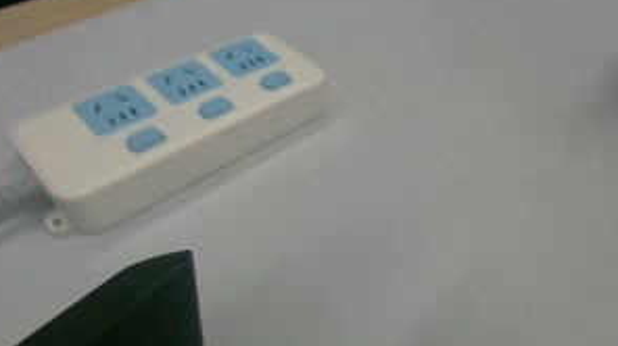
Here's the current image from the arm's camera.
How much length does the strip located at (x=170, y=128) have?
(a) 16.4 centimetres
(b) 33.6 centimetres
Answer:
(a)
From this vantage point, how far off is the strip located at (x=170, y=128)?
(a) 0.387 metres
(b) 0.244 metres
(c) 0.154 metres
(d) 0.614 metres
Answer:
(b)
